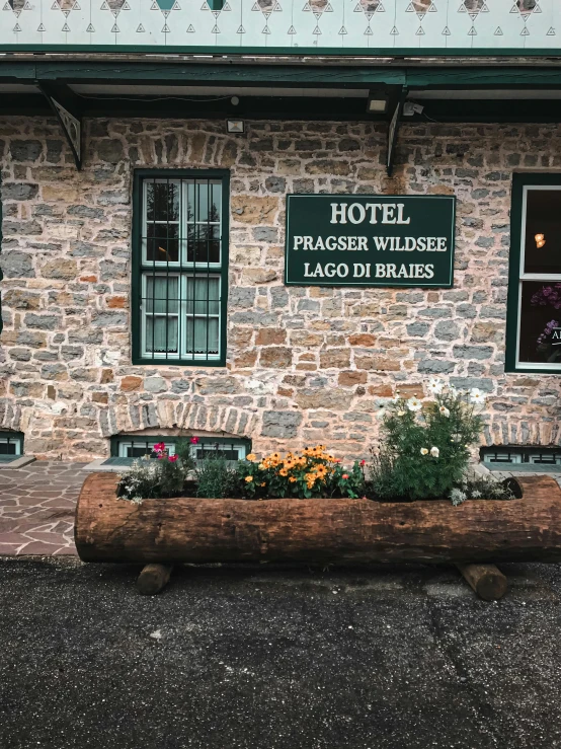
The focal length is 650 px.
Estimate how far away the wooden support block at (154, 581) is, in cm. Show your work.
Edges: (136, 580), (169, 580)
Real size ≈ 20.8 cm
Size in the image = 169 - 136 = 33 px
Depth = focal length × real size / size in the image = 650 × 20.8 / 33 = 409.7 cm
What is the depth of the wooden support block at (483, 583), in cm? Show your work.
Edges: (463, 577), (506, 577)
Real size ≈ 26.8 cm
Size in the image = 506 - 463 = 43 px
Depth = focal length × real size / size in the image = 650 × 26.8 / 43 = 405.1 cm
